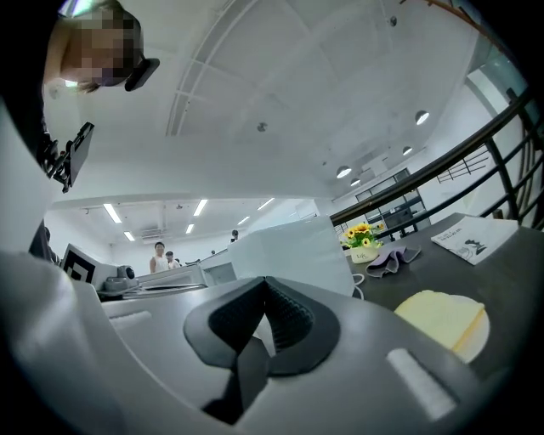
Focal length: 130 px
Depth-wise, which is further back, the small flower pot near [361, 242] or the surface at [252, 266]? The small flower pot near [361, 242].
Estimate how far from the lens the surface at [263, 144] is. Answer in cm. 322.8 centimetres.
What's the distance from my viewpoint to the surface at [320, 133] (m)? 3.352 metres.
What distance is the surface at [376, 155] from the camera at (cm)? 436.0 centimetres.
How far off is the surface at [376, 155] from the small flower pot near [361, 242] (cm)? 643.6 centimetres.
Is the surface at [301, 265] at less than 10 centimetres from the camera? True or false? False.
